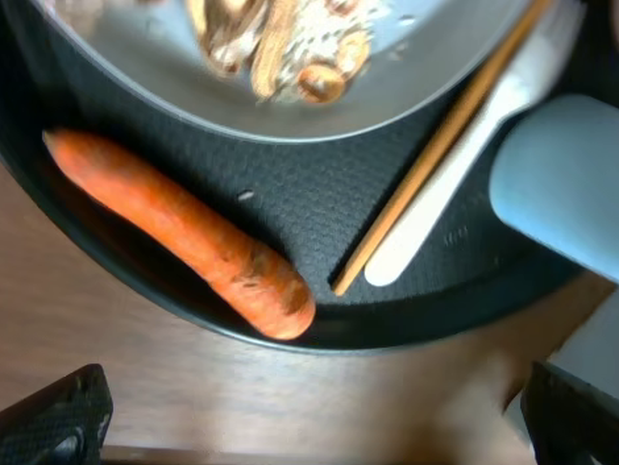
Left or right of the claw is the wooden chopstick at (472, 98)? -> right
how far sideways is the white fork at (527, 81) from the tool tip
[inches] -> 4 to the right
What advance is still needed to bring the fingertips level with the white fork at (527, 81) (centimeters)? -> 13
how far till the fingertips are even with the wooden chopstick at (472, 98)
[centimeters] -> 13
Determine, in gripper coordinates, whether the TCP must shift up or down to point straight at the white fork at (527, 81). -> up
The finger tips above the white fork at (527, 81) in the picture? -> no
